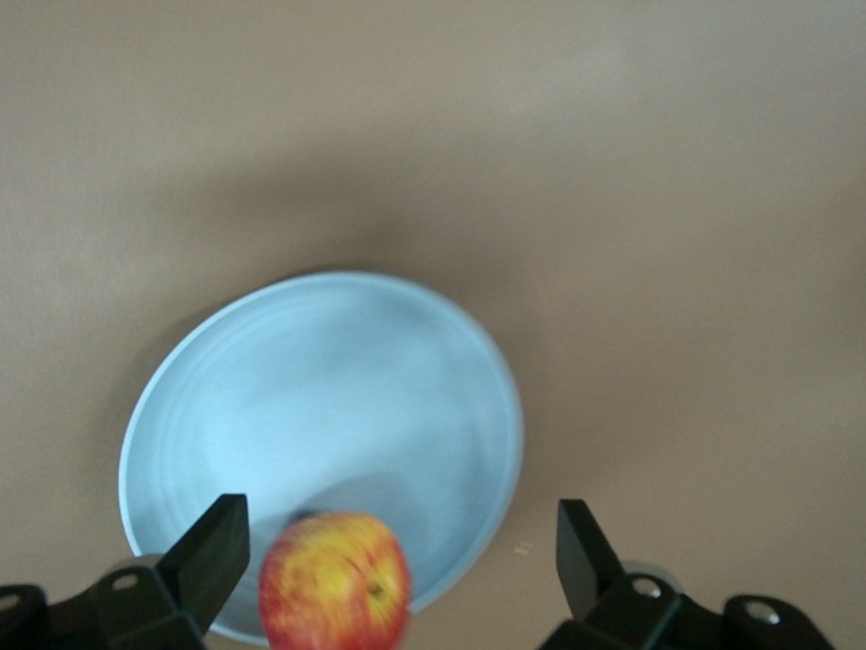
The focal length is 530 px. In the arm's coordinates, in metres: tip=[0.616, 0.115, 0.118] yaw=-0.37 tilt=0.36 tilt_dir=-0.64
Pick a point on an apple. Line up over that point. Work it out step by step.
Apple: pixel (336, 585)
Going straight down, the gripper lands at: (339, 411)
Error right in the image ≈ -0.014 m
Error up in the image ≈ -0.067 m
Image right, in the arm's axes = (cos(yaw), sin(yaw)) = (cos(-0.37), sin(-0.37)) = (0.932, -0.362)
Image up, in the arm's axes = (-sin(yaw), cos(yaw)) = (0.362, 0.932)
Move = error right · image right + error up · image up = -0.014 · (0.932, -0.362) + (-0.067) · (0.362, 0.932) = (-0.037, -0.057) m
Target = tip + move = (0.616, 0.115) + (-0.037, -0.057) = (0.579, 0.058) m
Distance to move = √((-0.037)² + (-0.057)²) = 0.068 m
Lined up before the move (within 0.02 m)? 0.068 ≥ 0.02, so no
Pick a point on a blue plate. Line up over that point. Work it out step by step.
Blue plate: pixel (325, 393)
Going straight down, the gripper lands at: (339, 411)
Error right in the image ≈ -0.006 m
Error up in the image ≈ 0.010 m
Image right, in the arm's axes = (cos(yaw), sin(yaw)) = (cos(-0.37), sin(-0.37)) = (0.932, -0.362)
Image up, in the arm's axes = (-sin(yaw), cos(yaw)) = (0.362, 0.932)
Move = error right · image right + error up · image up = -0.006 · (0.932, -0.362) + 0.010 · (0.362, 0.932) = (-0.002, 0.011) m
Target = tip + move = (0.616, 0.115) + (-0.002, 0.011) = (0.614, 0.126) m
Distance to move = √((-0.002)² + 0.011²) = 0.011 m
Lined up before the move (within 0.02 m)? 0.011 < 0.02, so yes
